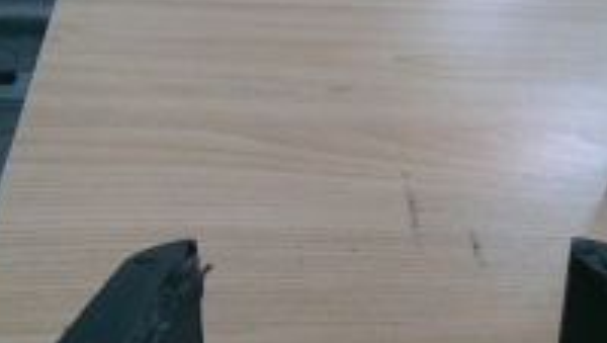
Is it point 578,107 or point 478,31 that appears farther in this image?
point 478,31

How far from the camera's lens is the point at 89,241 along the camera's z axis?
0.734 feet

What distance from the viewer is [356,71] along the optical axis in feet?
1.02

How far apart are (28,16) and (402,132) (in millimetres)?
1341

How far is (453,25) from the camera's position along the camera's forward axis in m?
0.35

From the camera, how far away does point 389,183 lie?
0.26m

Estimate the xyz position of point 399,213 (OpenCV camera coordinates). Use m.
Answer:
(0.036, 0.016, 0.245)

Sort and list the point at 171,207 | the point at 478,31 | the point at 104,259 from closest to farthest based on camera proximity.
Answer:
the point at 104,259 < the point at 171,207 < the point at 478,31

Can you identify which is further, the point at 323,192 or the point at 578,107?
the point at 578,107

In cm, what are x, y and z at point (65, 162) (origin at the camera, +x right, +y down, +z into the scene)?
(-8.9, -0.3, 25.1)

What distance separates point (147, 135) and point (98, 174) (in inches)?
1.10

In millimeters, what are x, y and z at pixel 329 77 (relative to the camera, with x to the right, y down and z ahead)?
(12, -42, 306)

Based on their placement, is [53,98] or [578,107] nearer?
[53,98]

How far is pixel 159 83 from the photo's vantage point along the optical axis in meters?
0.29

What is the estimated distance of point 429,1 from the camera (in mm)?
364

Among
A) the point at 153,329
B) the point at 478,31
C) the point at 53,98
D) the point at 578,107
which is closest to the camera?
the point at 153,329

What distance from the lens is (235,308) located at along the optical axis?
20.8cm

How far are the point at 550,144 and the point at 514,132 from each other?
1.6 cm

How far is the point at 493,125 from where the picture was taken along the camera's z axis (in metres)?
0.29

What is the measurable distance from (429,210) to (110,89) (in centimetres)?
14.3

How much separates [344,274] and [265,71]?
12.0cm

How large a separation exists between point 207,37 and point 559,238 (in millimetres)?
183

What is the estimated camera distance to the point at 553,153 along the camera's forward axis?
27.8cm
